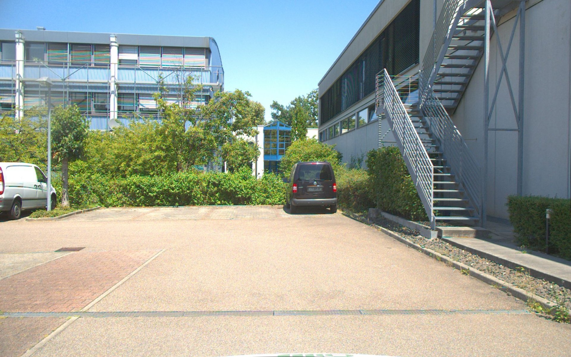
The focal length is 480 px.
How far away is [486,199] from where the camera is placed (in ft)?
42.3

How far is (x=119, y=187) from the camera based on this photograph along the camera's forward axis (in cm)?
2127

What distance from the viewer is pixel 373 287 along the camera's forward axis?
21.7 ft

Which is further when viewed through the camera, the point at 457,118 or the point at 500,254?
the point at 457,118

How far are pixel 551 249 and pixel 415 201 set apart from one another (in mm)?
4344

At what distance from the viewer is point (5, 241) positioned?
466 inches

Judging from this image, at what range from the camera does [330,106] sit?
1599 inches

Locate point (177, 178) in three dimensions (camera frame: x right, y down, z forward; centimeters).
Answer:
(-497, 14, 2120)

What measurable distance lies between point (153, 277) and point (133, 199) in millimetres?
14869

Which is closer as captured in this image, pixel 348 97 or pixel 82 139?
pixel 82 139

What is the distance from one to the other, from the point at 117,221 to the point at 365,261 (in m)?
10.1

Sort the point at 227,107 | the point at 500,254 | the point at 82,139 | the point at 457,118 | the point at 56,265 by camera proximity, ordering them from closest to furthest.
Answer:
1. the point at 500,254
2. the point at 56,265
3. the point at 457,118
4. the point at 82,139
5. the point at 227,107

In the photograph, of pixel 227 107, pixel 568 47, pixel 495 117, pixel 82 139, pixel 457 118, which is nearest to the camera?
pixel 568 47

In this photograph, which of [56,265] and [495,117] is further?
[495,117]

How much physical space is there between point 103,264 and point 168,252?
5.31 ft

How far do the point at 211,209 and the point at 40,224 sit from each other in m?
6.40

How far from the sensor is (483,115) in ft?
43.7

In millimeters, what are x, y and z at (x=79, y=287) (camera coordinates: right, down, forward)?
(-2948, 1495, 6715)

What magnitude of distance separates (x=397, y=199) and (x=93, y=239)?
7973 mm

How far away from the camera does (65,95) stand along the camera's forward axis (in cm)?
3165

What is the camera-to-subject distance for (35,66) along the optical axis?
105 ft

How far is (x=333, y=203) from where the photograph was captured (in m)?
17.4

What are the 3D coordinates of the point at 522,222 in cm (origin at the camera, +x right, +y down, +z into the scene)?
(433, 84, 894)
